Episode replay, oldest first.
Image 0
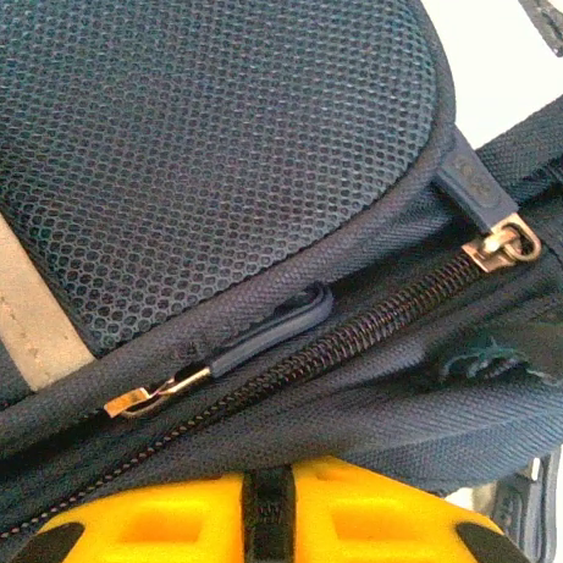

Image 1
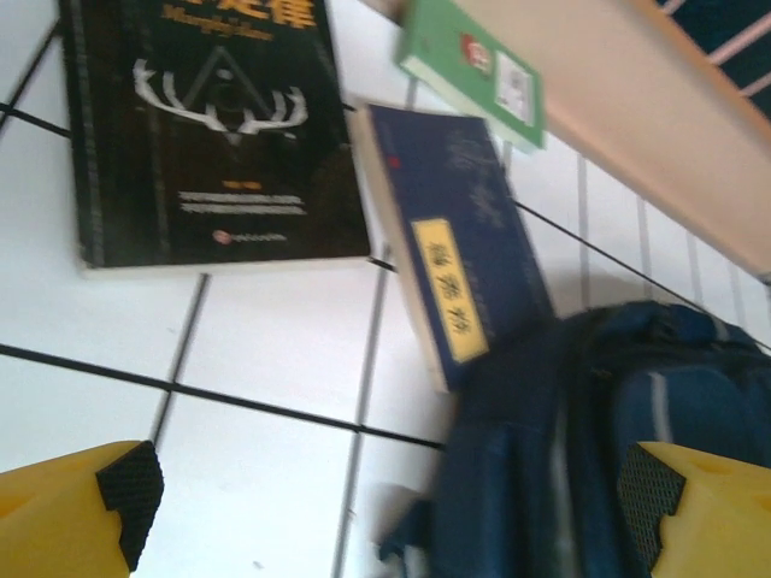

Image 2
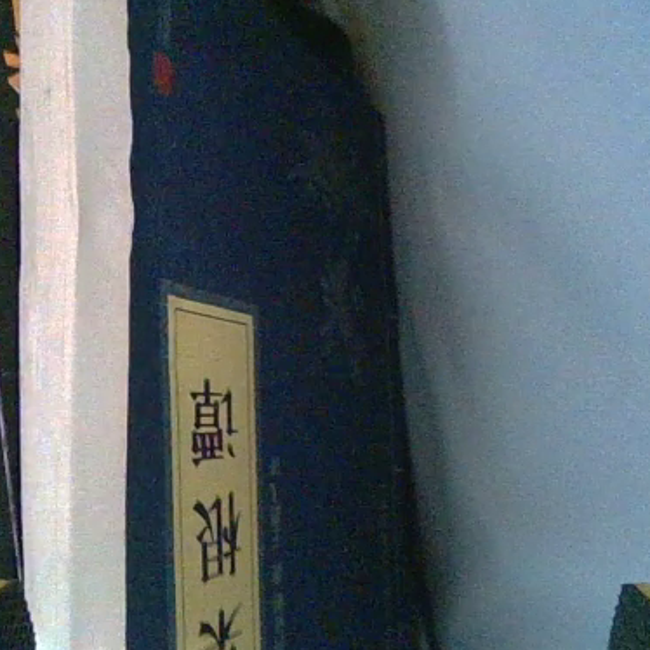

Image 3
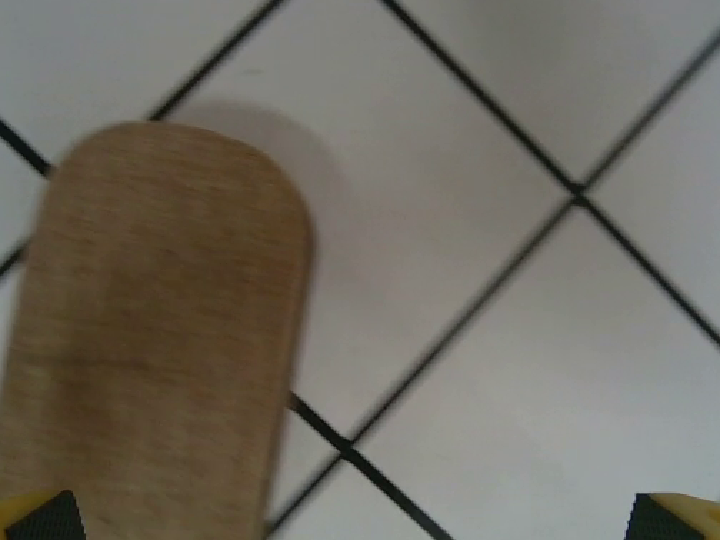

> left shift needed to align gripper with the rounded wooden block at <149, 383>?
yes
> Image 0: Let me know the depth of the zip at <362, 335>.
The depth is 88 mm.
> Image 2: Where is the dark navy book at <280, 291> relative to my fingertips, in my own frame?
Estimate: 8 mm left, 21 mm up and 71 mm forward.
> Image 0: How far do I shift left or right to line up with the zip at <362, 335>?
It's 17 mm right.
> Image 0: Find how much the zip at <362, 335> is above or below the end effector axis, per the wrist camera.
Approximately 27 mm up.
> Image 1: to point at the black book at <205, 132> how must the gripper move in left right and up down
93 mm left and 38 mm up.
